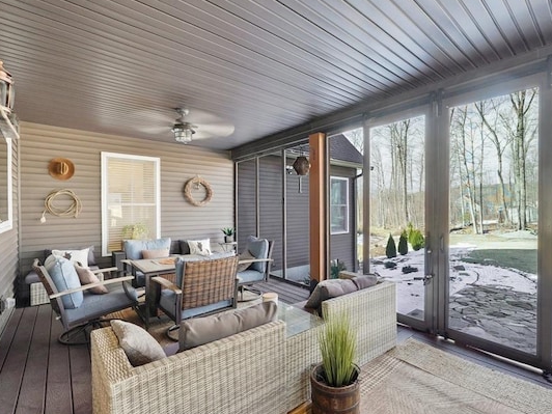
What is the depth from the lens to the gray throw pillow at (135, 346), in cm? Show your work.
Edge pixels: (116, 319), (144, 364)
Physical span across the line of sight ≈ 29.3 cm
Apparent span = √((144 − 116)² + (364 − 319)²) = 53 px
Focal length ≈ 300 px
Depth = focal length × physical span ÷ apparent span = 300 × 29.3 ÷ 53 = 165.8 cm
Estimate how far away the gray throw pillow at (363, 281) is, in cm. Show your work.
Edge pixels: (354, 284), (377, 277)
Physical span across the line of sight ≈ 23.8 cm
Apparent span = √((377 − 354)² + (284 − 277)²) = 24 px
Depth = focal length × physical span ÷ apparent span = 300 × 23.8 ÷ 24 = 297.5 cm
